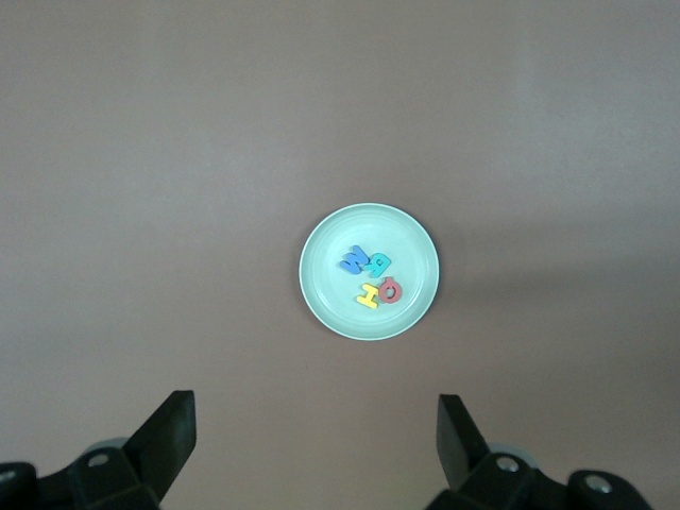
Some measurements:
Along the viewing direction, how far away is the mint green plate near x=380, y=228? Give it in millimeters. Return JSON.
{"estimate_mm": 602}

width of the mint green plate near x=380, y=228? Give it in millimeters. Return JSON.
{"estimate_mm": 199}

